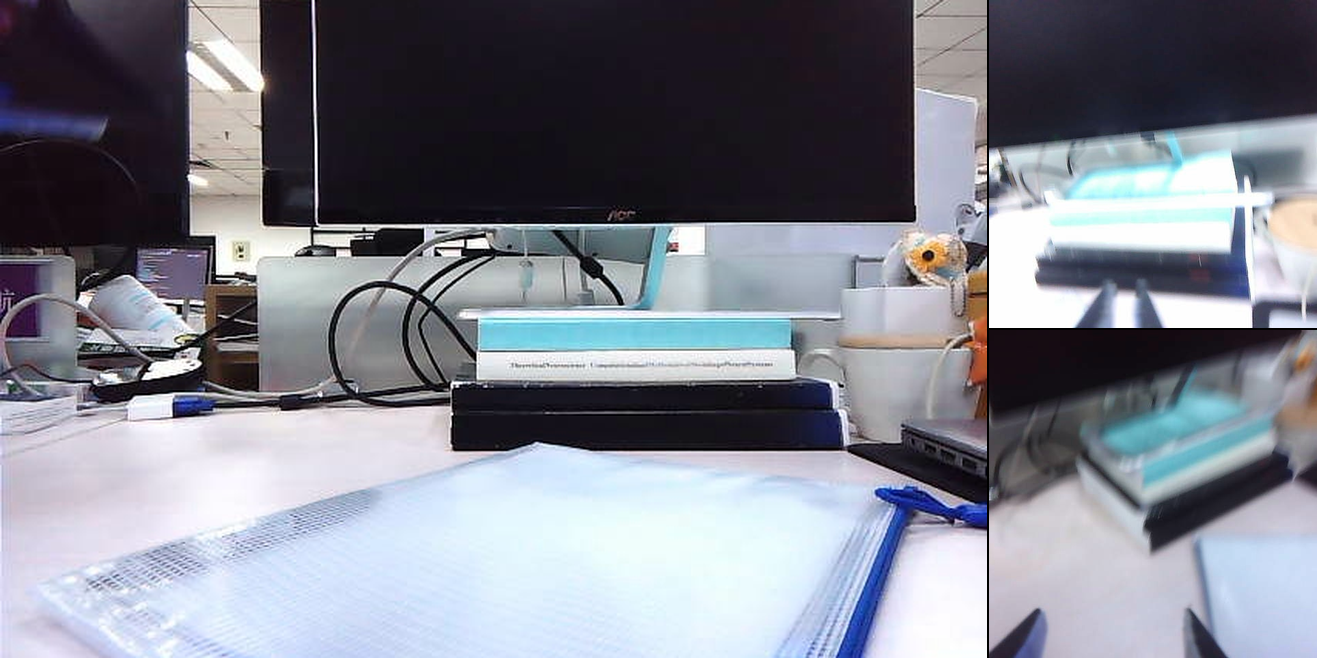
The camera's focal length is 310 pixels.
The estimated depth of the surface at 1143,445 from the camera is 43.5 cm.
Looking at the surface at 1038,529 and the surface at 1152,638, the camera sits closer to the surface at 1152,638.
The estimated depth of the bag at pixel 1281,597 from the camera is 33.8 cm.
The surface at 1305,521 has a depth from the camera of 44.2 cm.
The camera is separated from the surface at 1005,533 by 43.7 cm.
